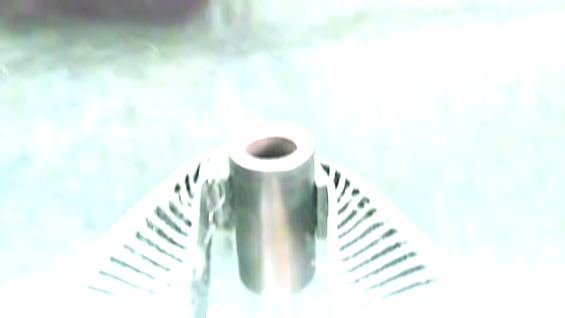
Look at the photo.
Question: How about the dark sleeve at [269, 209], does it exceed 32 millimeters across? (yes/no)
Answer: No

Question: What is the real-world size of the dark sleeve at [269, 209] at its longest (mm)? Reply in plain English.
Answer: Somewhere around 42 millimeters.

